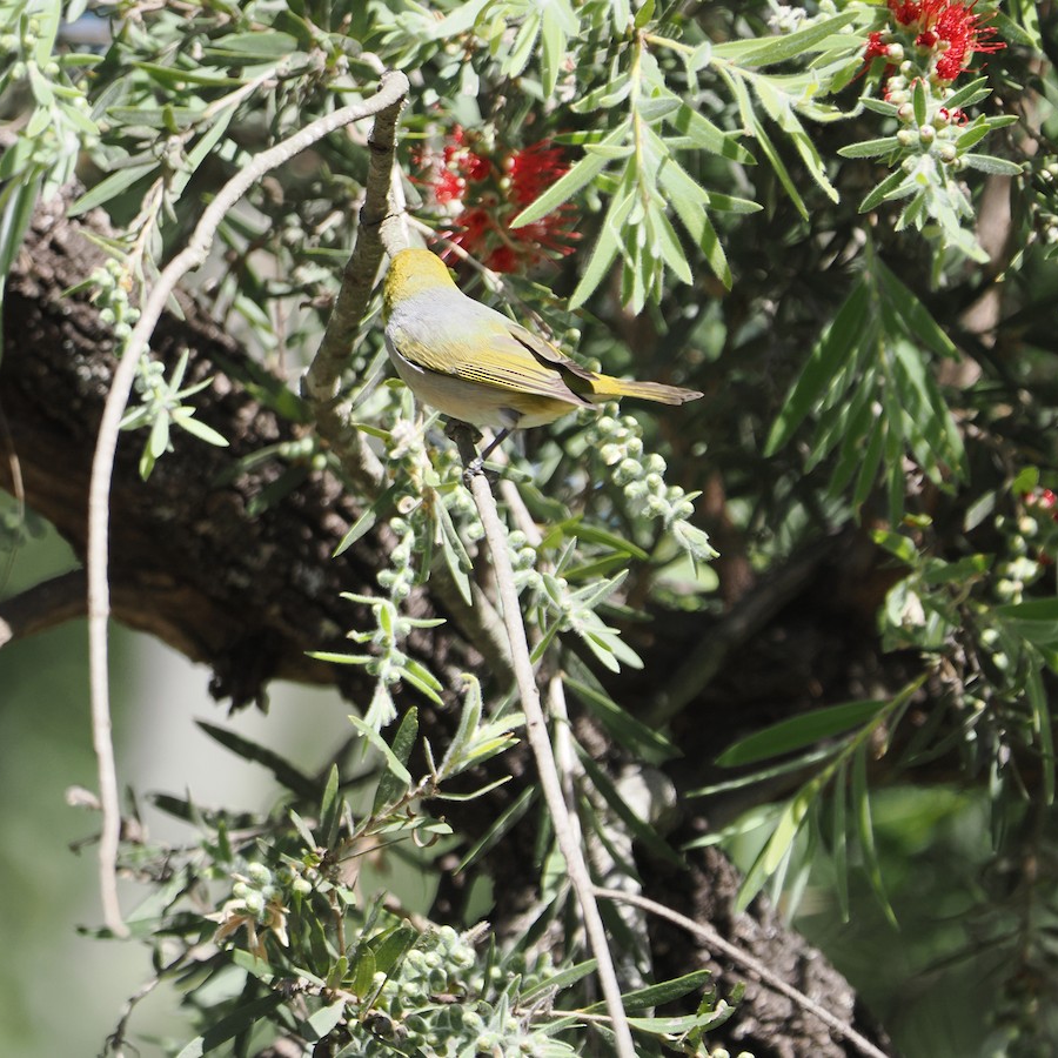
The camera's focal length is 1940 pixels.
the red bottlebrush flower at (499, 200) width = 0.05 m
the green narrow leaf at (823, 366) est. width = 0.01 m
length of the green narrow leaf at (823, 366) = 0.07 m
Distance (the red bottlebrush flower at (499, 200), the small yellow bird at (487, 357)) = 0.07 m
